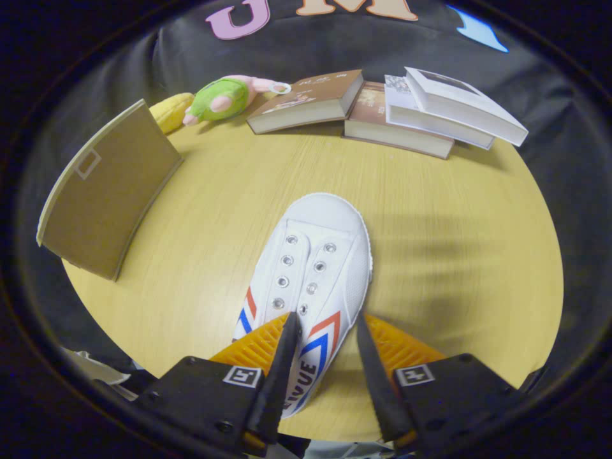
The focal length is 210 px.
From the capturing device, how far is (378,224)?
0.213 m

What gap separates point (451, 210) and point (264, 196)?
228 millimetres

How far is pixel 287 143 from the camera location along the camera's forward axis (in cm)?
29.5

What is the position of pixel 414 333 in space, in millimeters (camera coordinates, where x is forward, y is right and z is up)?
(155, 100, -112)

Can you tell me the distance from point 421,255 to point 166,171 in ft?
1.348

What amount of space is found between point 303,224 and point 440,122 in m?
0.242

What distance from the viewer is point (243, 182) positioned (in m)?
0.273

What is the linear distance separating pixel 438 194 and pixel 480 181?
0.091 meters

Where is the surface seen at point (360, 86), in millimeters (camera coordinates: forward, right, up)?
(306, 93, 324)

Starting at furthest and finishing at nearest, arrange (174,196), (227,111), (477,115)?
(227,111), (174,196), (477,115)

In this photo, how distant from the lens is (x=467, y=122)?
0.583 ft

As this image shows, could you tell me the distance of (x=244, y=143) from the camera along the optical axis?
0.316 metres

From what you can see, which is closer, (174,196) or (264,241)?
(264,241)

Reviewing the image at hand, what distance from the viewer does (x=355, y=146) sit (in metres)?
0.272

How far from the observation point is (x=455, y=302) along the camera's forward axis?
6.27 inches

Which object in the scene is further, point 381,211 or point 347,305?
point 381,211

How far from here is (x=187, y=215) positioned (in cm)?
26.5

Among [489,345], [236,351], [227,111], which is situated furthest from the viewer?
[227,111]

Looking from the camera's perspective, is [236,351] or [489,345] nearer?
[236,351]

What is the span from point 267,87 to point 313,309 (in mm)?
456

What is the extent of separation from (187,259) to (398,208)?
10.36 inches

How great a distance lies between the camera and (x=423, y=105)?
0.643 ft

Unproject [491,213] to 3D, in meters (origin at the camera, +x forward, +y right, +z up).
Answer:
(0.192, 0.238, 0.028)
